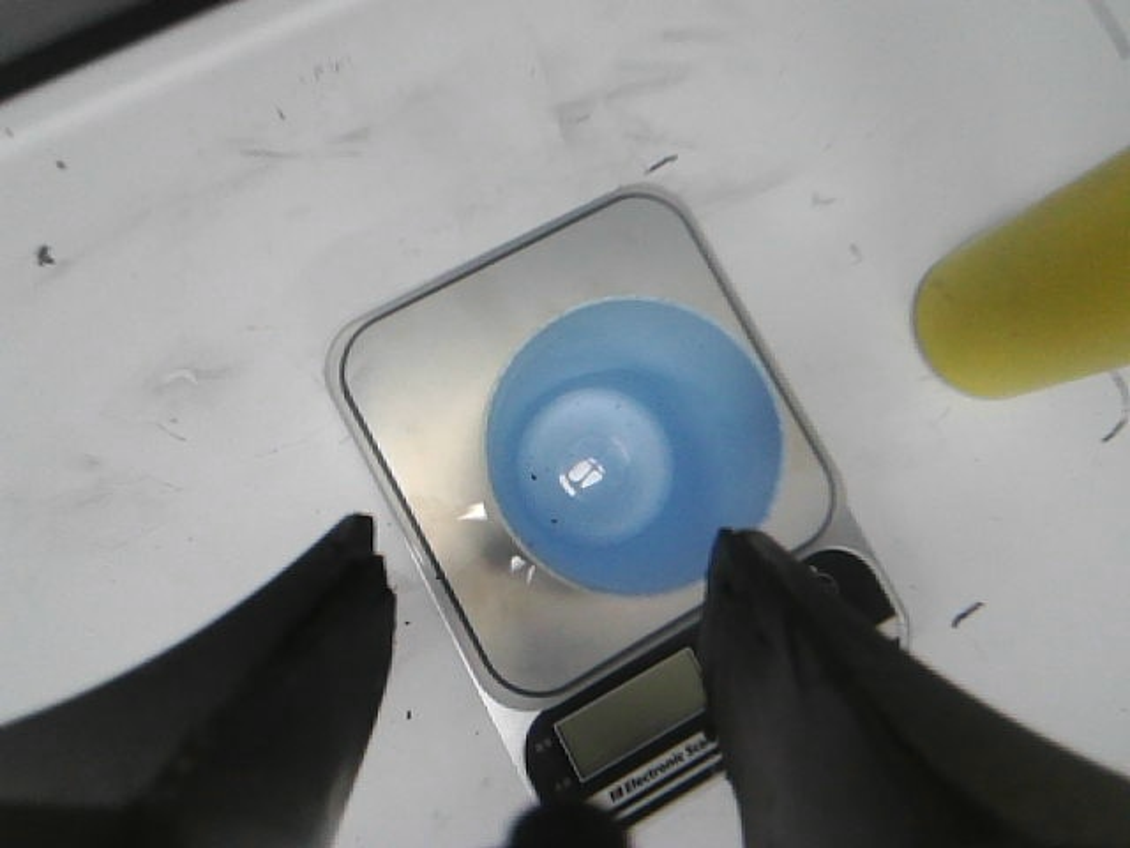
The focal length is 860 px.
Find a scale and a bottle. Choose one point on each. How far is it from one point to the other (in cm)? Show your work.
Scale: pixel (583, 670), depth ≈ 28.4 cm
Bottle: pixel (1021, 313), depth ≈ 29.3 cm
Difference in the image plane ≈ 18.8 cm
Depth difference = 29.3 − 28.4 = 0.9 cm
Straight-line distance = √(difference in the image plane² + depth difference²) = √(18.8² + 0.9²) = 18.8 cm
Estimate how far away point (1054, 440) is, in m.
0.353
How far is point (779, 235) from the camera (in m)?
0.358
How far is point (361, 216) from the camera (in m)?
0.340
